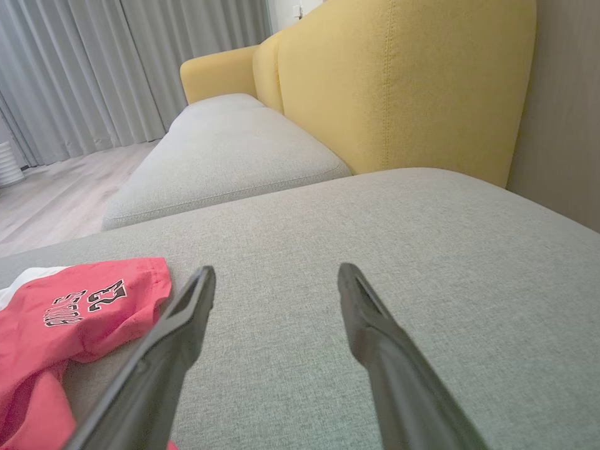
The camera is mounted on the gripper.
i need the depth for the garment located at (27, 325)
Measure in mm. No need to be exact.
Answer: 202 millimetres
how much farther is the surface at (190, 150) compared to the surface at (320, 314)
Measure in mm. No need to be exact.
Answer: 606 millimetres
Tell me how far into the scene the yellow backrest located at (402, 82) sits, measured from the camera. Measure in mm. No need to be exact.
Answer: 571 millimetres
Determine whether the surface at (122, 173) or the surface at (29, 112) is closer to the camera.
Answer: the surface at (122, 173)
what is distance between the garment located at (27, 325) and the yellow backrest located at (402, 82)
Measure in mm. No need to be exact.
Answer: 619 millimetres
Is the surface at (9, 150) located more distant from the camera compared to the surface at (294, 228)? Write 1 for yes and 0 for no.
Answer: 1
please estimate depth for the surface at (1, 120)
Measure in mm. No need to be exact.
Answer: 2975 millimetres
